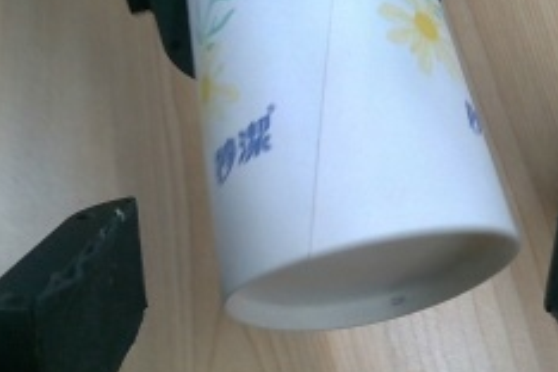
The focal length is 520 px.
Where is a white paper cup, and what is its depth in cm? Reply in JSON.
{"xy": [366, 225], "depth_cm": 7.4}
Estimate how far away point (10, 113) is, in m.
0.215
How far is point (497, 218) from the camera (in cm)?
8.2
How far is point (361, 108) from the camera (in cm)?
8.1
